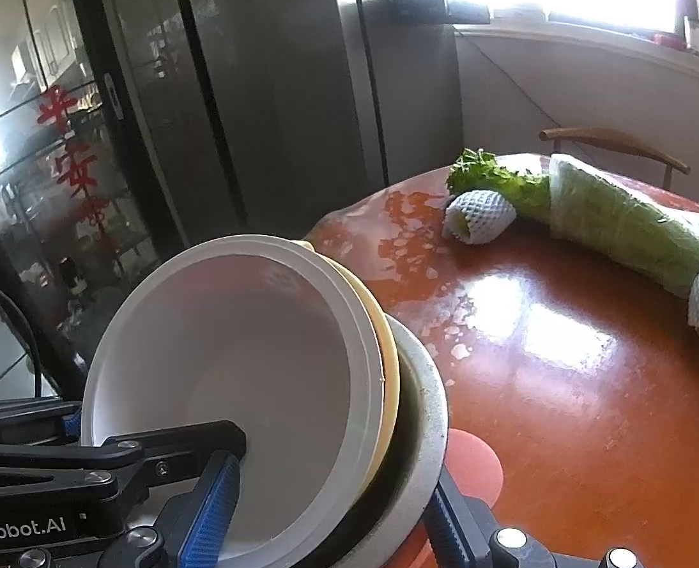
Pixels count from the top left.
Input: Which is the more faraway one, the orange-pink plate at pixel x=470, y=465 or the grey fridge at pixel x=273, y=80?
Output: the grey fridge
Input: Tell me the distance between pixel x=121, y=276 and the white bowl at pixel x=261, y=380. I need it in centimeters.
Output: 164.0 cm
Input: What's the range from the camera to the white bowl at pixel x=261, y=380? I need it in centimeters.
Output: 14.2 cm
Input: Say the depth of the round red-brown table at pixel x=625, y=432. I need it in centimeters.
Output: 18.8 cm
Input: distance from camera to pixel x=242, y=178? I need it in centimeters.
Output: 112.6 cm
